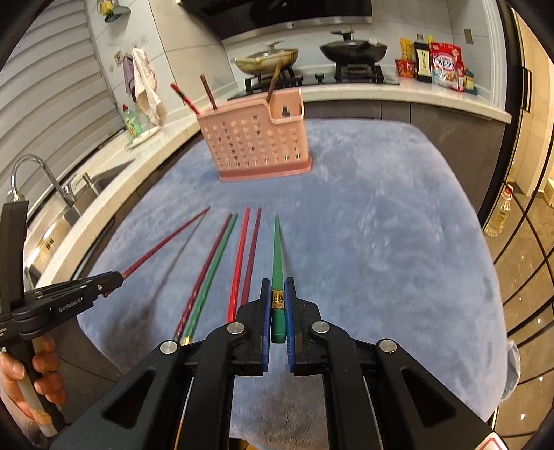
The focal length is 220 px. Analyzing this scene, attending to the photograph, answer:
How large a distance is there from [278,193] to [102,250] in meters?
0.449

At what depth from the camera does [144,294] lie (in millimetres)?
264

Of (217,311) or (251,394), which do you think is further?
(217,311)

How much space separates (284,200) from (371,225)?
140mm

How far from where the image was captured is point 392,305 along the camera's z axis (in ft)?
0.625

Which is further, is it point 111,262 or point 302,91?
point 302,91

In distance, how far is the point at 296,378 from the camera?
0.532 ft

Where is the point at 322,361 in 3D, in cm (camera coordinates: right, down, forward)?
(1.5, 4.4, 6.0)

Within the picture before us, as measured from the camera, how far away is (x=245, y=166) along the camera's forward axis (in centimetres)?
39.4

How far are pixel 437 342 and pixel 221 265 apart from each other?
0.273 meters

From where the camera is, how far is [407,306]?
184 millimetres

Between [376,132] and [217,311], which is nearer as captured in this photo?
[217,311]

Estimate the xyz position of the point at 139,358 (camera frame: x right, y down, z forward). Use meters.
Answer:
(-0.176, 0.167, 0.193)

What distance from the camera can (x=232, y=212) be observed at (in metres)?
0.349

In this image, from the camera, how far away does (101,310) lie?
25.5 centimetres

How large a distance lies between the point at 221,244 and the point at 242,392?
198mm

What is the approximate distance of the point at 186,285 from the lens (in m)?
0.264
